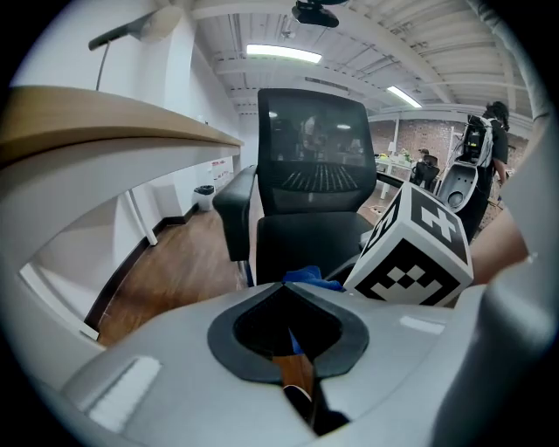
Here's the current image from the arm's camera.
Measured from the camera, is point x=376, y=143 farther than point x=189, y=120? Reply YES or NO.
YES

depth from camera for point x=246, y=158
approx. 183.7 inches

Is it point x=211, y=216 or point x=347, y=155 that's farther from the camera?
point x=211, y=216

